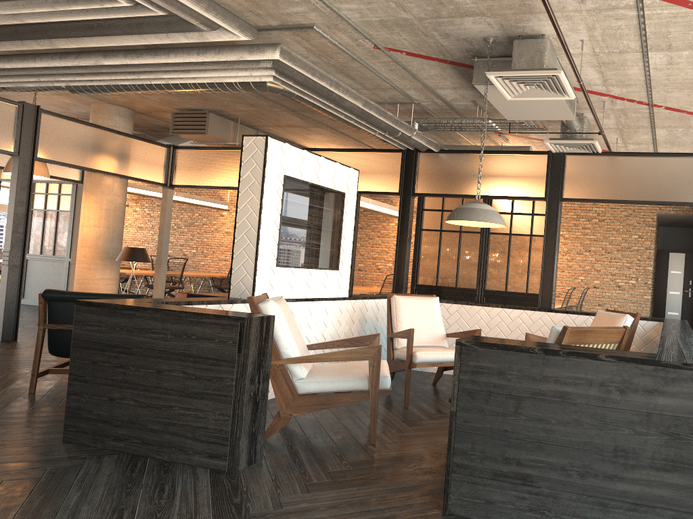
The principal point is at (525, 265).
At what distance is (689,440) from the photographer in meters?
2.40

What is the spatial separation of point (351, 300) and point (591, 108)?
9.90 feet

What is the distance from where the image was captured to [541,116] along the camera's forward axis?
19.5 feet

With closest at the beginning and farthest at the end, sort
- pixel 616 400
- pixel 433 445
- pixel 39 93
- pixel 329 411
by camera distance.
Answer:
pixel 616 400, pixel 433 445, pixel 329 411, pixel 39 93

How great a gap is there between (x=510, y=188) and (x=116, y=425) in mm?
4796

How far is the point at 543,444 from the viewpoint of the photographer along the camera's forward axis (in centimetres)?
256

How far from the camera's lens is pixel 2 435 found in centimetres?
329

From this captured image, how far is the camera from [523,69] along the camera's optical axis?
173 inches

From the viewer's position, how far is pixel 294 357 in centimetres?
357

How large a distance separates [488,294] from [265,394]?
506 cm

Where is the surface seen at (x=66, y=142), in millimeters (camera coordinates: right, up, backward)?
(-5669, 1521, -6957)

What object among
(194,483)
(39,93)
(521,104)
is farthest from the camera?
(39,93)

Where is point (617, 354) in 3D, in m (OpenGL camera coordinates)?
(0.42, -0.40, -2.55)

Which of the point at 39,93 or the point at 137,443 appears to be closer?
the point at 137,443

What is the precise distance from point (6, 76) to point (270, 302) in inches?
177

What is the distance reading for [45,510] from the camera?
2406 millimetres

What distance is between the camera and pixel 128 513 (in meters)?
2.44

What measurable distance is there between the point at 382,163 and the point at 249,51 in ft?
10.5

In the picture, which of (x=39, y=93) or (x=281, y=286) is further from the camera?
(x=39, y=93)

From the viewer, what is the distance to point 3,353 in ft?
18.7

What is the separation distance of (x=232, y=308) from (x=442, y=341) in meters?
1.98

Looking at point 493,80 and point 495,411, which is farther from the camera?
point 493,80

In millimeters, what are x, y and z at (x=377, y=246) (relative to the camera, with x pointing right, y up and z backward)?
(-3357, 429, -12787)
